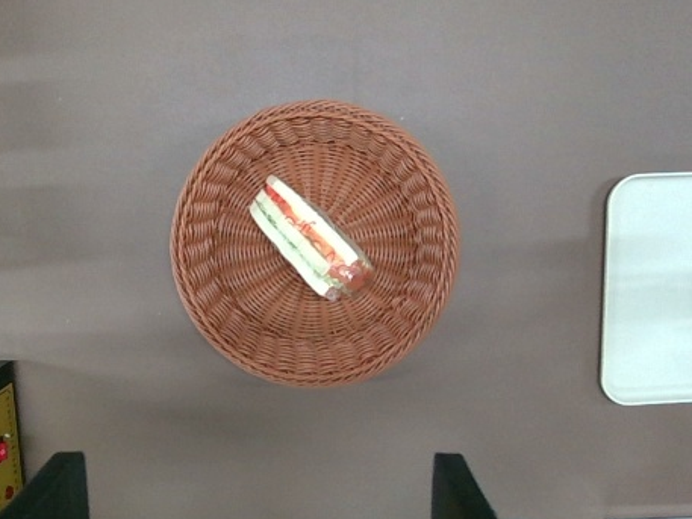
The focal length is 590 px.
the surface at (433, 291) observed depth ... 23.5 inches
depth at the surface at (158, 273) ... 24.6 inches
camera depth of the tray at pixel (683, 282) ... 26.5 inches
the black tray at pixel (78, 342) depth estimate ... no black tray in this image
